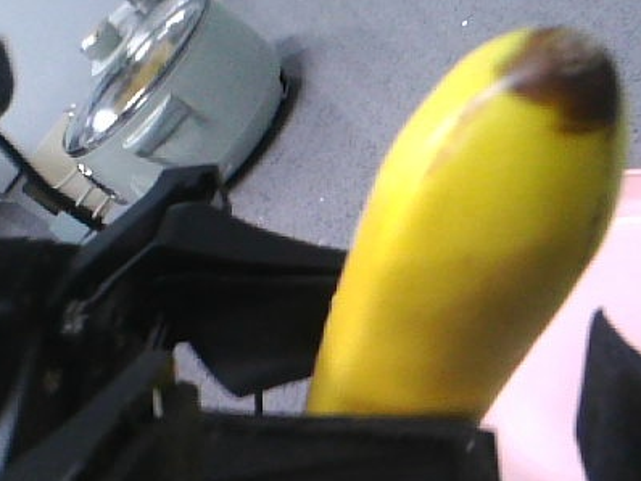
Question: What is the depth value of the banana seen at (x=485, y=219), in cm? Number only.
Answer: 11

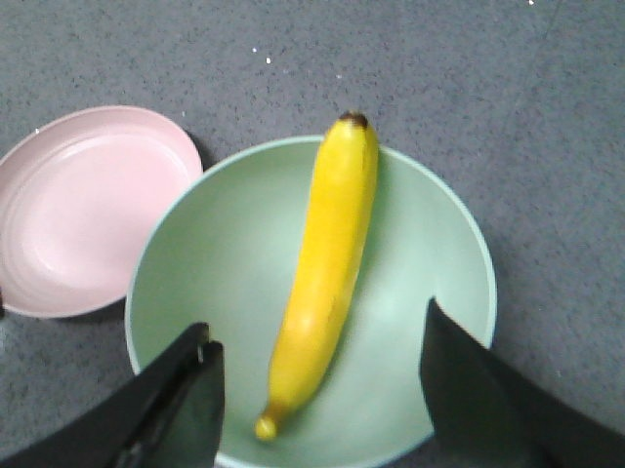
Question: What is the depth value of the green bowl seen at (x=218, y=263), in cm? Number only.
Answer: 33

